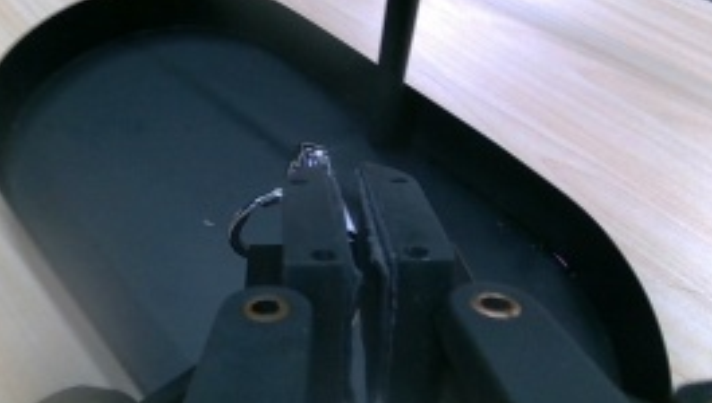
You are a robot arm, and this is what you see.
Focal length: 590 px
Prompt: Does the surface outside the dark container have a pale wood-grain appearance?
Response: Yes, it does.

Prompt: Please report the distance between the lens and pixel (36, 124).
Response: ~26.1 centimeters

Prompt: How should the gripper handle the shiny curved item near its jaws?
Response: It should close its jaws gently and confirm a secure hold before lifting the item.

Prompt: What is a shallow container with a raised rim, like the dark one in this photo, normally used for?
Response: It is normally used for holding or carrying small items.

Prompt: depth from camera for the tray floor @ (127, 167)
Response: ~25.0 centimeters

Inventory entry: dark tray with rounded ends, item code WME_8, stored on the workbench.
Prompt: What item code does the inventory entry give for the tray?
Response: The item code given for the tray is WME_8.

